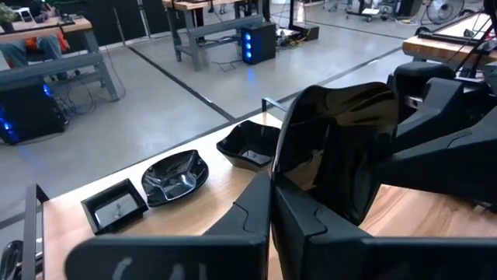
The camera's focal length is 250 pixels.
In reality, the glossy black dish at (x=176, y=175) is 0.090 m wide.
Along the camera's viewing axis, the glossy black dish at (x=176, y=175) is 0.360 m out.
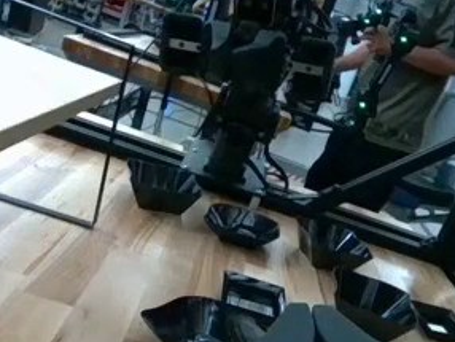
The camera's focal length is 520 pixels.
In reality, the black dish at (x=166, y=191) is 0.082 m wide.
Along the camera's viewing axis, the black dish at (x=166, y=191) is 0.625 m out.
